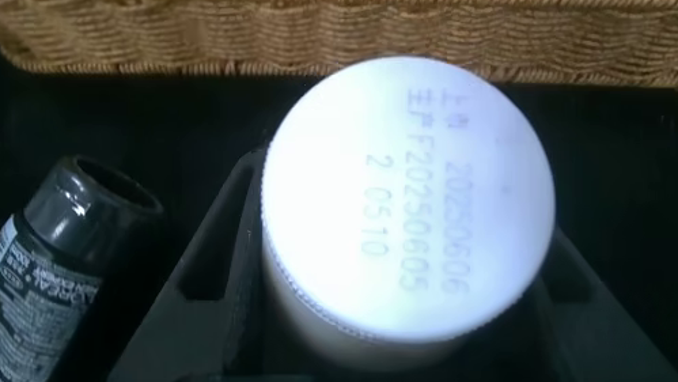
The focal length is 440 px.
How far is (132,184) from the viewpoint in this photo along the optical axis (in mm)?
195

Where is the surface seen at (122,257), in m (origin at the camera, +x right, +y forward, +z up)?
(-0.085, 0.173, -0.026)

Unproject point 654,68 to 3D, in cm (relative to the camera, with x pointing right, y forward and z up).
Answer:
(14.8, 20.5, 5.7)

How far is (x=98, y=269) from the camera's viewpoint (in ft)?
0.548

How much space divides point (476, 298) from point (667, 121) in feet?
0.656

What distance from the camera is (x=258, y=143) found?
211mm

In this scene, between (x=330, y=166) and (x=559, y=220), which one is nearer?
(x=330, y=166)

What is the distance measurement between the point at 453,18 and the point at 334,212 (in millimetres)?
129

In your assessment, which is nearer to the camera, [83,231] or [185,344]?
[185,344]

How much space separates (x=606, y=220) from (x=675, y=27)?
0.083 m

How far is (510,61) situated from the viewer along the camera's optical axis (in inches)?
8.18

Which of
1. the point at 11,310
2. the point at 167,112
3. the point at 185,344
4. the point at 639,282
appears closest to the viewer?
the point at 185,344

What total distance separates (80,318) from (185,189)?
0.067 metres

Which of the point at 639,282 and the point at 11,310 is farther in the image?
the point at 639,282

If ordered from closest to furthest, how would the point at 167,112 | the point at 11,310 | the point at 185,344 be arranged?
the point at 185,344 → the point at 11,310 → the point at 167,112

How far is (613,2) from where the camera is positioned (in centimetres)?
16.1

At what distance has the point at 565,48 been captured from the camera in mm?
196

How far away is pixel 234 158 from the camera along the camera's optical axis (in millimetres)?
208

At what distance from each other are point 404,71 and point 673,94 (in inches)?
7.92

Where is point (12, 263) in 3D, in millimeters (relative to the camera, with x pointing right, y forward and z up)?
(-120, 160, -26)

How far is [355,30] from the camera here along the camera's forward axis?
18.2 cm

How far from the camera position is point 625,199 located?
0.199 metres

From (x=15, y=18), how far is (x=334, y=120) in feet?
0.582
